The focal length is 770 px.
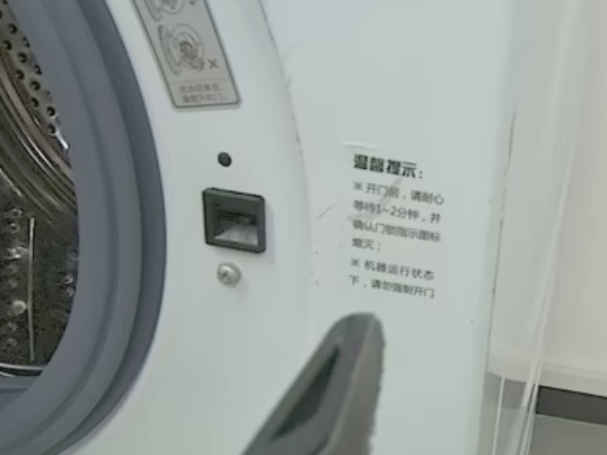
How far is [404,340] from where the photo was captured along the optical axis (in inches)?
10.61

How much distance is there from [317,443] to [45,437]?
0.325m

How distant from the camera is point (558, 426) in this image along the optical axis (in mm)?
931

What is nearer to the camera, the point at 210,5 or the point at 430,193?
the point at 430,193

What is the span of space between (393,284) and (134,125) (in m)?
0.112

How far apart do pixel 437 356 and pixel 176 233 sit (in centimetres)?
11.2

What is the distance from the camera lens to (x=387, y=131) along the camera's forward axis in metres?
0.244

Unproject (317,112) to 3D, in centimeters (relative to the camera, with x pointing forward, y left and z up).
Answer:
(25.0, -0.5, 3.6)

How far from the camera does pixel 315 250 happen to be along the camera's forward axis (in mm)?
269

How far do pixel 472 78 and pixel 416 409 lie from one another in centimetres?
12.3

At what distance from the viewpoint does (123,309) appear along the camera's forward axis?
33.7cm

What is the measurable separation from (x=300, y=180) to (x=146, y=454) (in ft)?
0.569

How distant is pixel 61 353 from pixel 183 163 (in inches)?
4.33

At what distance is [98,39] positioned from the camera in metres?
0.297

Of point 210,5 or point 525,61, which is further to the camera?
point 210,5

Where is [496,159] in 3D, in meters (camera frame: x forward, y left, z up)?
(0.234, -0.059, 0.022)

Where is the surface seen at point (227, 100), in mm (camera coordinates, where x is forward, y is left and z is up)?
(285, 24, 43)

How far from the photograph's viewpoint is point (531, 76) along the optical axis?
0.252 m

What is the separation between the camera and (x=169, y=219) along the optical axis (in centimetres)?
31.5

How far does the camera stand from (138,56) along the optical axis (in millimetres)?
293
